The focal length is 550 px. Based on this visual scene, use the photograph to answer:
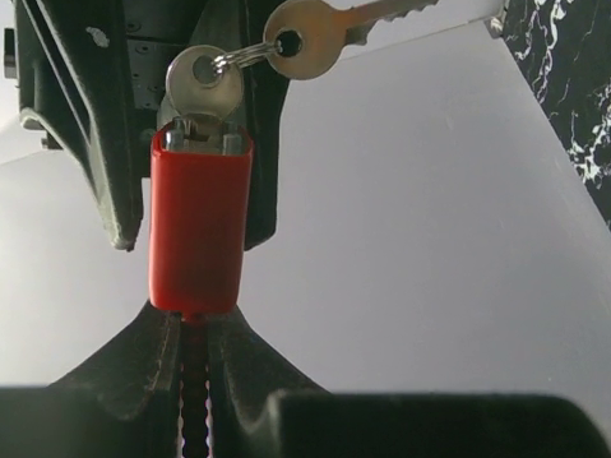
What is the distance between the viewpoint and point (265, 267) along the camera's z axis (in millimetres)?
787

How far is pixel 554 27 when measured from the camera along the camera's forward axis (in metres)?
0.706

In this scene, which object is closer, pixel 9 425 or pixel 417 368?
pixel 9 425

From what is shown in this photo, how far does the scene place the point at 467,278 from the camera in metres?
0.747

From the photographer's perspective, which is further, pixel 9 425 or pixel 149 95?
pixel 149 95

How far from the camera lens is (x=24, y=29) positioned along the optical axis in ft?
0.547

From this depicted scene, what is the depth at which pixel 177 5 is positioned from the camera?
159 mm

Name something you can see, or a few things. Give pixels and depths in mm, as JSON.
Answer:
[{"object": "key", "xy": [203, 84], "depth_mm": 97}]

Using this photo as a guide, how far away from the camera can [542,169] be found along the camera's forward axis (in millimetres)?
794

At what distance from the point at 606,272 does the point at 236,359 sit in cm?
73.8

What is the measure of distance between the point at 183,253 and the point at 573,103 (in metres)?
0.716

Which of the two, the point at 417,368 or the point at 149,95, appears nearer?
the point at 149,95

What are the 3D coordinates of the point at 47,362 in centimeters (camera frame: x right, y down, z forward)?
(-37.9, 19.9, 76.2)

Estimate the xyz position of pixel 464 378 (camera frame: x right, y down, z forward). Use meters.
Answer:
(0.184, 0.177, 0.698)

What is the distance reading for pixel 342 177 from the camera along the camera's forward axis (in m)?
0.826

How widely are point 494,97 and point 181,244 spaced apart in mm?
827

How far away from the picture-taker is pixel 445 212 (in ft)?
2.581
